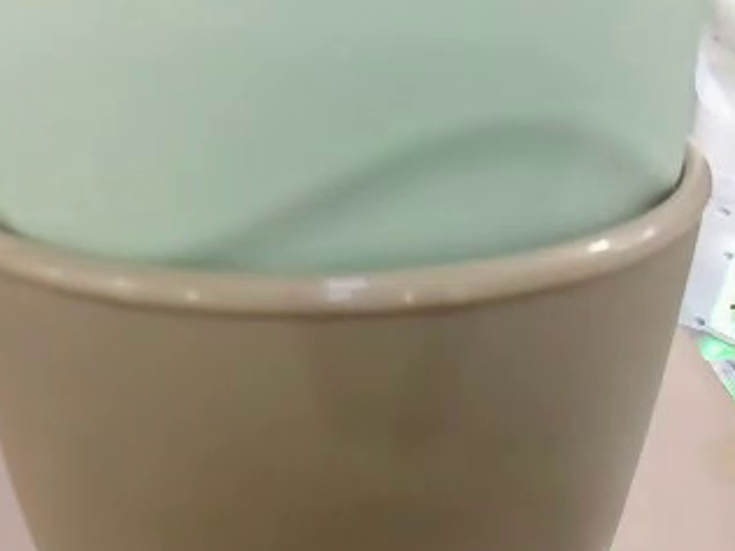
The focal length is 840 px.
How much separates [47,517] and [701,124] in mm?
845

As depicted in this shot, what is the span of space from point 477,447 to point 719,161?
0.830m

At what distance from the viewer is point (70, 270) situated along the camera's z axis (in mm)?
62

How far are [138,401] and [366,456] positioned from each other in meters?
0.019

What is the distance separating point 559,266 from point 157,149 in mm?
32

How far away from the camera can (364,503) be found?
0.070 meters

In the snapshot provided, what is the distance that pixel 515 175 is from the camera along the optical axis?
0.214 ft

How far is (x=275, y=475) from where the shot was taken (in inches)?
2.67

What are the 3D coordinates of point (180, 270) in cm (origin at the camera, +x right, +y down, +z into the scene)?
(-1.4, 0.0, 6.2)

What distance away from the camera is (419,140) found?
62 mm

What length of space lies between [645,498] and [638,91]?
40.0 cm

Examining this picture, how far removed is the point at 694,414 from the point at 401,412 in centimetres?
47.8

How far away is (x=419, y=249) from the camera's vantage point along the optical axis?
2.56 inches

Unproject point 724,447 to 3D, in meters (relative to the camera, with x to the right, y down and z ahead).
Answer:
(0.214, 0.101, 0.465)

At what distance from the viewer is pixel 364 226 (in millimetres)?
63

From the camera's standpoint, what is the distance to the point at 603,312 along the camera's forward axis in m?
0.069

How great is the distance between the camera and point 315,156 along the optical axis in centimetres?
6.1

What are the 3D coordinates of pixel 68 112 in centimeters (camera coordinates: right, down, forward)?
(-2.2, -1.2, 6.0)
